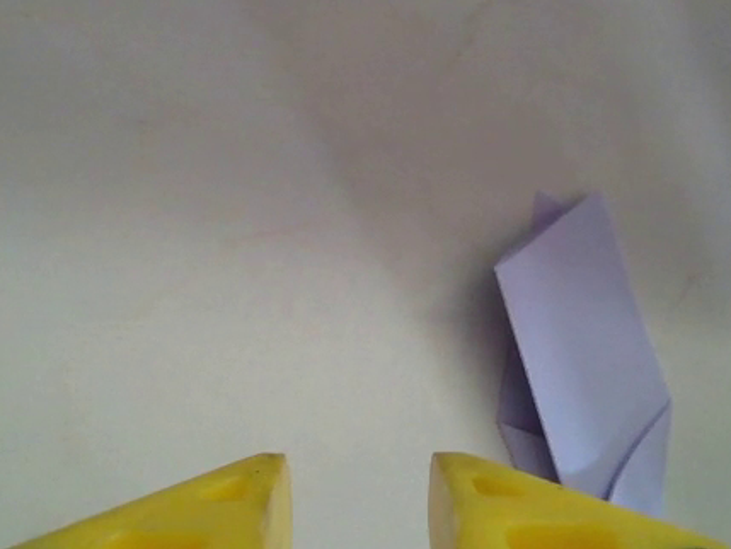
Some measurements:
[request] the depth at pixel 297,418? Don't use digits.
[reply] twenty-one centimetres
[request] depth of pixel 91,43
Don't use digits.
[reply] nineteen centimetres
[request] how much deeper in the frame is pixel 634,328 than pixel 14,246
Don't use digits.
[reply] thirteen centimetres
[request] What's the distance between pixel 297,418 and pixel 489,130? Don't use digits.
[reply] fourteen centimetres
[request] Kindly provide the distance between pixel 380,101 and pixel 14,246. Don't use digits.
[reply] thirteen centimetres
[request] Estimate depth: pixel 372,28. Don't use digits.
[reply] twenty-five centimetres
